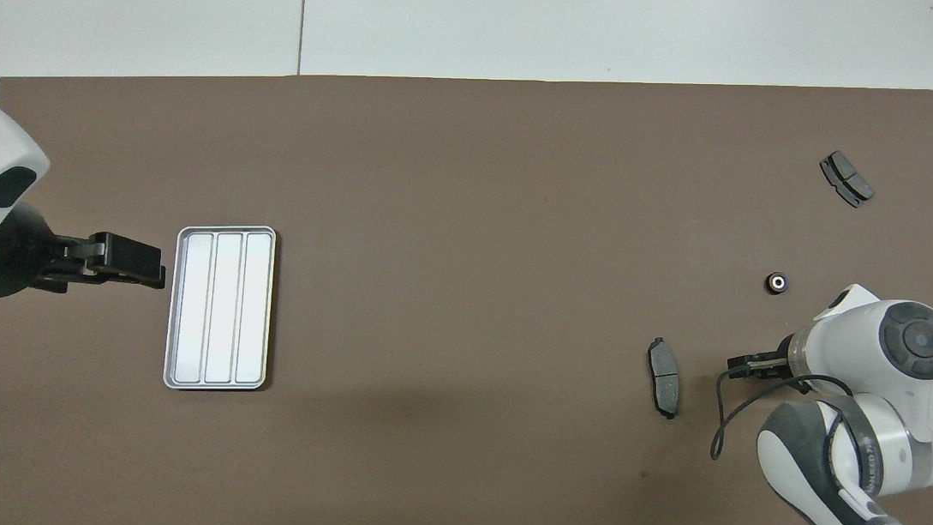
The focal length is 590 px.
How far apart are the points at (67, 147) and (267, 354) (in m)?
0.475
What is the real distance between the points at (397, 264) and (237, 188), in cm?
27.3
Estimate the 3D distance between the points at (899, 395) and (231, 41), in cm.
104.7
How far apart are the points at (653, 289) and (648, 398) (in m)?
0.163
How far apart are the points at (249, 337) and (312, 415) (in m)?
0.147
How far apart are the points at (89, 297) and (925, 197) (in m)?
1.280
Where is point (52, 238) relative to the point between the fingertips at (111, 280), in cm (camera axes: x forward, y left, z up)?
-11.1, -3.7, 2.5
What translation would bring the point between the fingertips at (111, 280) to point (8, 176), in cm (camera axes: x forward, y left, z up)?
-18.1, -6.8, 5.6
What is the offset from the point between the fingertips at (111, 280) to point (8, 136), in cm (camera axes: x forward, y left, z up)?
-17.9, -6.6, 8.1
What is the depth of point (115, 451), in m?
0.843
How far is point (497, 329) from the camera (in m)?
0.877
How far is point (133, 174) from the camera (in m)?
0.901
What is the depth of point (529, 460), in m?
0.850
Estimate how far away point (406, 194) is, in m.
0.899
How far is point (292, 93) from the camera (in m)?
0.921
